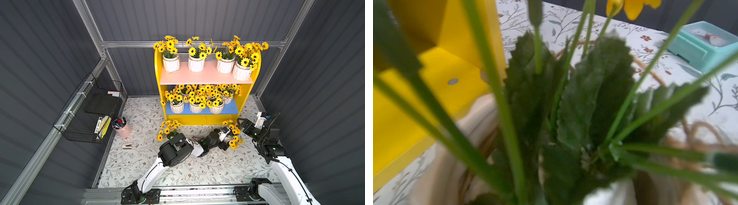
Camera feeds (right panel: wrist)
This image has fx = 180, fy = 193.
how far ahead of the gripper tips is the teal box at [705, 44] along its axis roughly 15.9 cm
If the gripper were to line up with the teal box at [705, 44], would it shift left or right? right
